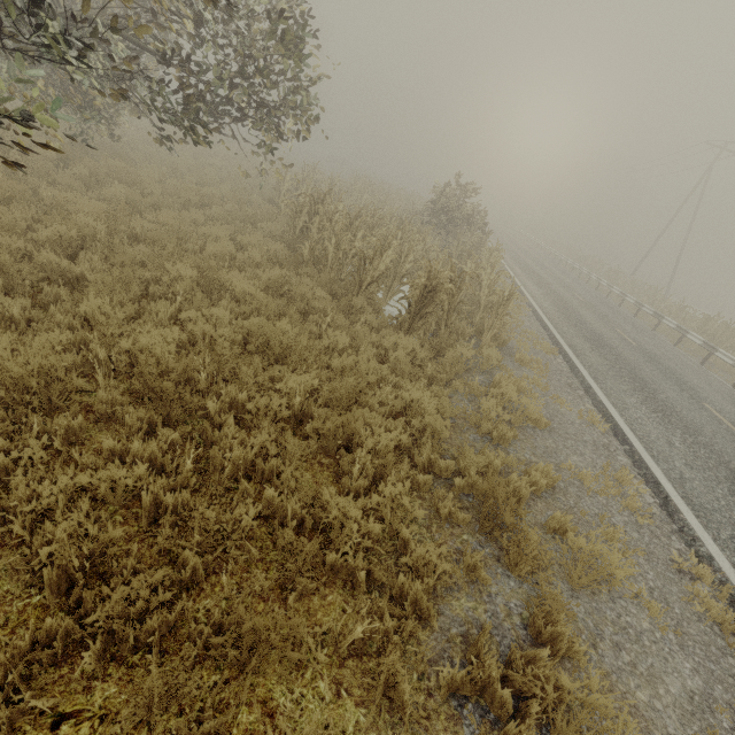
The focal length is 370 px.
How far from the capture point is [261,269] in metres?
7.70

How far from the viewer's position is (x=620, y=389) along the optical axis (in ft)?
29.3

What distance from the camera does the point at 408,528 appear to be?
393 cm

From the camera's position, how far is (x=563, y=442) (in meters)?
6.27

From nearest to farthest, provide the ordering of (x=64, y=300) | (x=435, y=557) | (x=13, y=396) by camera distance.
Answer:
(x=435, y=557) → (x=13, y=396) → (x=64, y=300)

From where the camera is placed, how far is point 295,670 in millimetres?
2639

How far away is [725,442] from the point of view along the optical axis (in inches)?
312

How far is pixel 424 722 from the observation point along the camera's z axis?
2318mm

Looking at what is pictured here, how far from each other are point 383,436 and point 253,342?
255 cm

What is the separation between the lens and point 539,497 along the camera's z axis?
482cm

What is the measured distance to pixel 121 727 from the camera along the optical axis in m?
2.15

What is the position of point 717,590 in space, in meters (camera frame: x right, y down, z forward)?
(4.14, 2.64, 4.35)

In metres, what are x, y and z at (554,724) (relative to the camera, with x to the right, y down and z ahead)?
(1.35, 2.58, 2.65)

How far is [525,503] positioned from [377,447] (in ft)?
6.81

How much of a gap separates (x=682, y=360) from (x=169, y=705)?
1819cm

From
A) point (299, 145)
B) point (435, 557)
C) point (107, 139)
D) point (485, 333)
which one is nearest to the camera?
point (435, 557)

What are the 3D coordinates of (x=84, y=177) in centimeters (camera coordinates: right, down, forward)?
(-726, -487, 942)

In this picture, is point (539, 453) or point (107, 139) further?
point (107, 139)

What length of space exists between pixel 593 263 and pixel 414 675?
33.9m

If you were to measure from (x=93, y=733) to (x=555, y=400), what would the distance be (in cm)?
787

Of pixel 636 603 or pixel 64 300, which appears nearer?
pixel 636 603

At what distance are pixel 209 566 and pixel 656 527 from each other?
224 inches

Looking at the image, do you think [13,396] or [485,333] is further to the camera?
[485,333]
